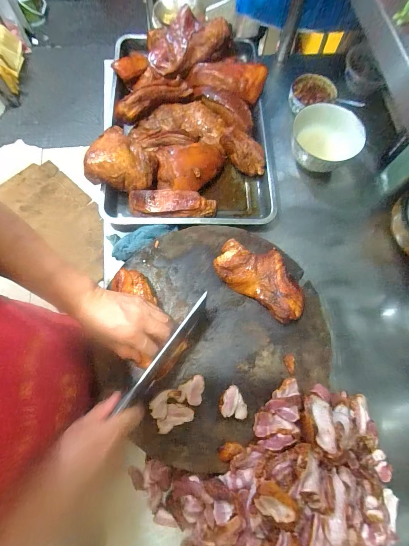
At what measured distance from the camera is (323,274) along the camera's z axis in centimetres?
60.0

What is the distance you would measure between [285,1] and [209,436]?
1.018m

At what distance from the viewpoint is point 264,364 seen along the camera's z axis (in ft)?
1.532

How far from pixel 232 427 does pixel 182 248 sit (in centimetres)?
32.2

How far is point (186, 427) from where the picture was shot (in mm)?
428

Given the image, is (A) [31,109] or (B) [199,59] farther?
(A) [31,109]

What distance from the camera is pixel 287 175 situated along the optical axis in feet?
2.185

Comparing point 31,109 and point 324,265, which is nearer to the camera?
point 324,265

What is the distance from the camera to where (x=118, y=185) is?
592mm

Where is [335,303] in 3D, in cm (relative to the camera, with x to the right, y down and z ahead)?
(28.5, 6.7, 58.4)

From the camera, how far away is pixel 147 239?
558mm

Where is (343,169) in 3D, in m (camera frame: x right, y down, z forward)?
(0.341, -0.253, 0.658)

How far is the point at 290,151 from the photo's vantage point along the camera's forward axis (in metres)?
0.665

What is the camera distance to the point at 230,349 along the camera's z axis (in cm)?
47.8

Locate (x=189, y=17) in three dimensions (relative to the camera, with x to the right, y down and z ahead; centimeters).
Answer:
(-3.5, -61.1, 64.4)

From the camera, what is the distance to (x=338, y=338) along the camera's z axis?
556 mm

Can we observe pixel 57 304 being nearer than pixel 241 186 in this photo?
Yes

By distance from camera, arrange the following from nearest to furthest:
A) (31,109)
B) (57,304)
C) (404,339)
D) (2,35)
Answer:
(57,304) < (404,339) < (2,35) < (31,109)

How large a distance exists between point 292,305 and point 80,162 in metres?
1.569

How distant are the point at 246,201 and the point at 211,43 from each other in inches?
15.91

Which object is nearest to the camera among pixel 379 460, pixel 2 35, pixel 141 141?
pixel 379 460

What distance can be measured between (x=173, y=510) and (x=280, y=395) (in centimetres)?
25.7

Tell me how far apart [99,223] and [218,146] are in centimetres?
100.1
